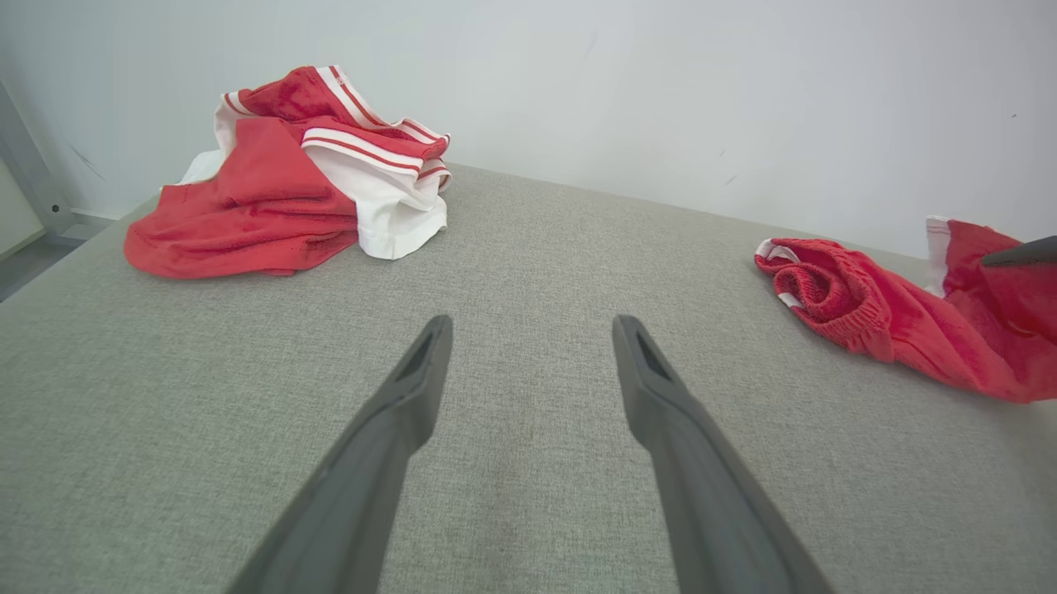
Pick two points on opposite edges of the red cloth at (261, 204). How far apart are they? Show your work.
True size ≈ 11.0 cm
Edge pixels: (159, 274), (317, 167)
Size in the image = √((317 - 159)² + (274 - 167)²) = 191 px
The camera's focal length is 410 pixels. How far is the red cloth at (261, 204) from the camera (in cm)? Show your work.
Distance = focal length × true size / size in the image = 410 × 11.0 / 191 = 23.6 cm
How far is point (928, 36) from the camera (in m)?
0.495
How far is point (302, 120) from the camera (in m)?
0.284
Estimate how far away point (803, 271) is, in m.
0.298
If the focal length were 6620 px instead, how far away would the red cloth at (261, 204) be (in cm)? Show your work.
Distance = focal length × true size / size in the image = 6620 × 11.0 / 191 = 381.3 cm
